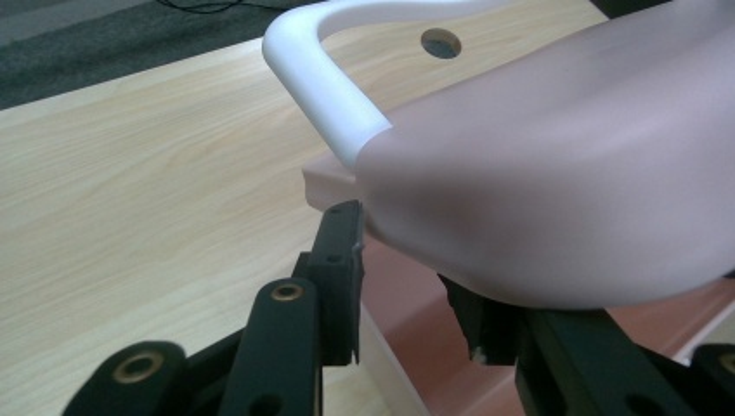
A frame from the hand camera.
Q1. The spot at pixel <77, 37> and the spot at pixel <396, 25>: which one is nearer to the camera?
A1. The spot at pixel <396, 25>

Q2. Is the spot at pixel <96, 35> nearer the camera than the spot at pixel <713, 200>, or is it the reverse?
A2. The spot at pixel <713, 200>

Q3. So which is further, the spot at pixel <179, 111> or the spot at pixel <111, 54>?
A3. The spot at pixel <111, 54>

